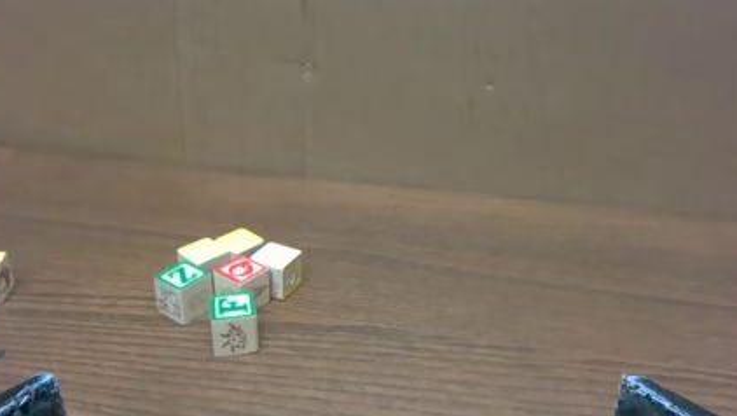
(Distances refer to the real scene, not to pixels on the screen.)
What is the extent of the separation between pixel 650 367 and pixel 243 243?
0.306 metres

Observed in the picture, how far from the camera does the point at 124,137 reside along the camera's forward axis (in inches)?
26.35

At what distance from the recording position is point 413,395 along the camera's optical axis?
0.357m

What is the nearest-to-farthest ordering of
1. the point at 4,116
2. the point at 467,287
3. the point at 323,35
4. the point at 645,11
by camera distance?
the point at 467,287, the point at 645,11, the point at 323,35, the point at 4,116

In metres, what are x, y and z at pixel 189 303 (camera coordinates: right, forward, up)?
(-0.129, 0.403, -0.069)

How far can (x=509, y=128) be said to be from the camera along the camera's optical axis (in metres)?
0.588

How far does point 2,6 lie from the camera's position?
0.625 metres

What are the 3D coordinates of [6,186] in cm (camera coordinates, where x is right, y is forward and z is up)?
(-40.2, 60.2, 2.4)

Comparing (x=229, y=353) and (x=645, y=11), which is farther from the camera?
(x=645, y=11)

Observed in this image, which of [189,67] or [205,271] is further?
[189,67]

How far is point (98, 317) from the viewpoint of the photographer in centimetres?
40.8

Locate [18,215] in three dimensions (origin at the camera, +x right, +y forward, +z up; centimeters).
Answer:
(-34.8, 54.1, -0.8)

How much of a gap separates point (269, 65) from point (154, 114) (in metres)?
0.159

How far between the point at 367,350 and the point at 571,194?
32.2 cm

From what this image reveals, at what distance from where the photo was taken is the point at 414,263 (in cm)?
49.9

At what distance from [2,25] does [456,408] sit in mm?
655

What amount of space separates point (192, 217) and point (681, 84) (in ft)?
1.587

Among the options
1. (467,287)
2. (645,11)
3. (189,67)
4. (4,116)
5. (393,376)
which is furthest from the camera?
(4,116)

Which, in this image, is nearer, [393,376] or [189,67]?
[393,376]

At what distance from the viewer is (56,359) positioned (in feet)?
1.202

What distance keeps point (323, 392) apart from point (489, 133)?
13.47 inches

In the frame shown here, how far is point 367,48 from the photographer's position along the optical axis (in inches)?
22.70

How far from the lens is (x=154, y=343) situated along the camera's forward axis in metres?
0.386
